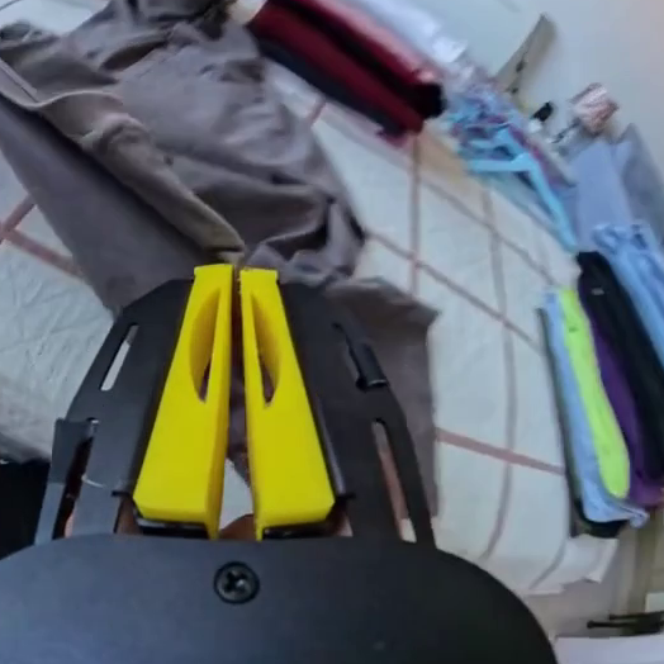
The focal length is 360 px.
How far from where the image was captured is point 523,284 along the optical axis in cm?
63.9

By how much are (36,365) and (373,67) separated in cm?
57.6

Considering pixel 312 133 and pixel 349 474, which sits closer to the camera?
pixel 349 474

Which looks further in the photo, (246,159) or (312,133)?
(312,133)

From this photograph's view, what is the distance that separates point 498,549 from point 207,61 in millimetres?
748

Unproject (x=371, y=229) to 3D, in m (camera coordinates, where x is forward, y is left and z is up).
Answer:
(0.436, -0.052, 0.125)

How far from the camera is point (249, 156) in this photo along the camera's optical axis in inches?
14.01

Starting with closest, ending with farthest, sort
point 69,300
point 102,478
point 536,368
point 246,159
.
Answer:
point 102,478
point 69,300
point 246,159
point 536,368

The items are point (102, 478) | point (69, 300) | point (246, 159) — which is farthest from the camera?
point (246, 159)

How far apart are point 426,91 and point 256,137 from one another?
289mm

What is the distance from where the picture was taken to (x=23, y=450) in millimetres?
182

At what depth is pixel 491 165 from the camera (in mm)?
776

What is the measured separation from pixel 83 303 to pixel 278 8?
0.535 meters

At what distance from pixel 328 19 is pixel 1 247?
531 millimetres

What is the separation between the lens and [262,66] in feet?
1.513

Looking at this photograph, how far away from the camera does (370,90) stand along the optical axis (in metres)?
0.485

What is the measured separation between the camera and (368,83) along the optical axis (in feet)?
1.560

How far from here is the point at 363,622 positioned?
4.4cm

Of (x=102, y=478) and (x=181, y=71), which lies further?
(x=181, y=71)

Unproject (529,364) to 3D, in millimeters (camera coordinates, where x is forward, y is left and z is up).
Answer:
(541, -320, -53)

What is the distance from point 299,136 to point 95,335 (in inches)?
14.29

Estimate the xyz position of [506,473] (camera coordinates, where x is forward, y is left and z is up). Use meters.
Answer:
(0.418, -0.229, -0.176)

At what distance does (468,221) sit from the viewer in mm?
605
